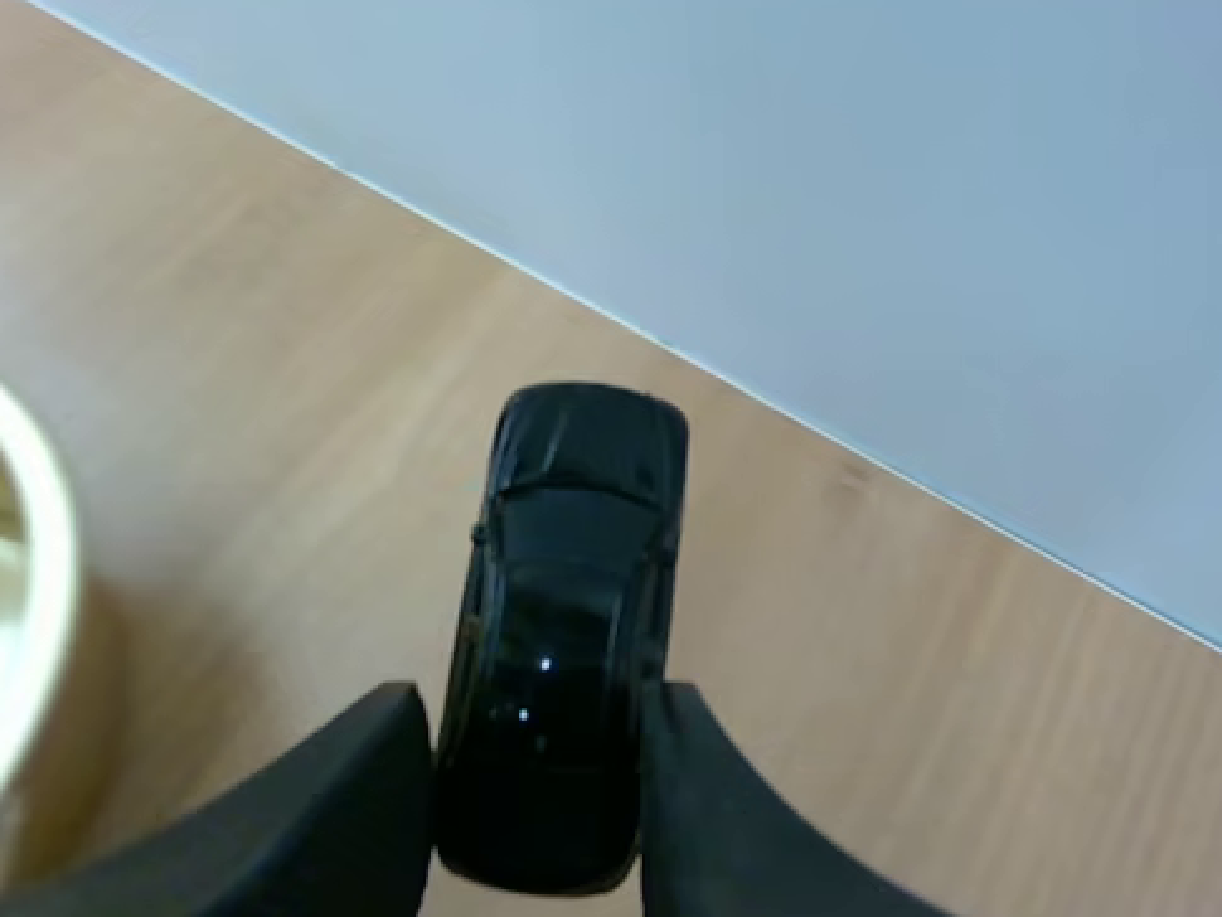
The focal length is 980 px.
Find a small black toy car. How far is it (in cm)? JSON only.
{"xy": [563, 626], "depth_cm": 11.8}
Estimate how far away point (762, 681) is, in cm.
25.6
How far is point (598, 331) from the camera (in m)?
0.313
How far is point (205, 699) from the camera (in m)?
0.253
